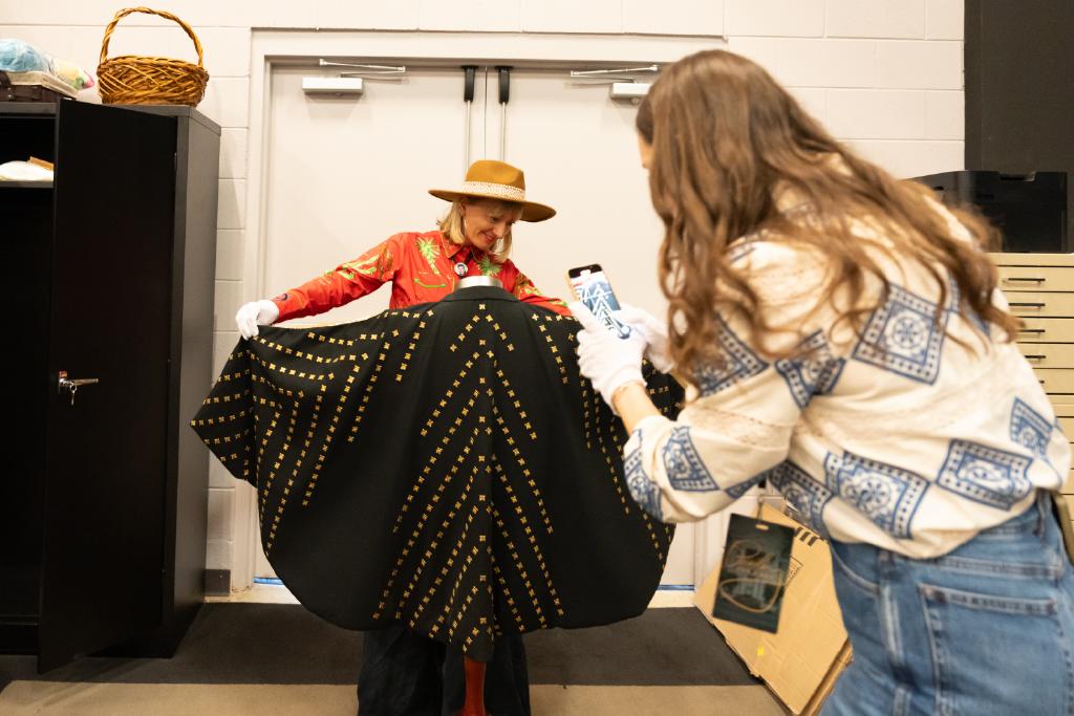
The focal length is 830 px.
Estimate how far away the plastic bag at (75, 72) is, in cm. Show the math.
Edge pixels: (51, 60), (94, 87)
True span ≈ 15.3 cm
Apparent span = √((94 − 51)² + (87 − 60)²) = 51 px
Depth = focal length × true span / apparent span = 830 × 15.3 / 51 = 249.0 cm
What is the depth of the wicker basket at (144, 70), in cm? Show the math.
Edge pixels: (96, 71), (207, 71)
True span ≈ 32.9 cm
Apparent span = 207 − 96 = 111 px
Depth = focal length × true span / apparent span = 830 × 32.9 / 111 = 246.0 cm
